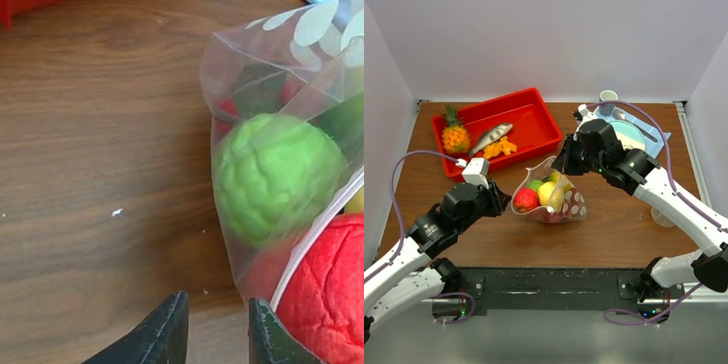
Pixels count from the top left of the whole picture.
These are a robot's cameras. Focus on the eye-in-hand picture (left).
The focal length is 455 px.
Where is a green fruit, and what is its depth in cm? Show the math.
Pixel: (276, 176)
Opposite edges: (224, 227), (316, 126)
Apparent size = √((316 - 224)² + (227 - 126)²) = 137 px
Real size ≈ 7.3 cm
Depth = focal length × real size / apparent size = 455 × 7.3 / 137 = 24.2 cm
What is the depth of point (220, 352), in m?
0.341
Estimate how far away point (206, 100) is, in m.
0.344
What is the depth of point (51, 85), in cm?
32.6
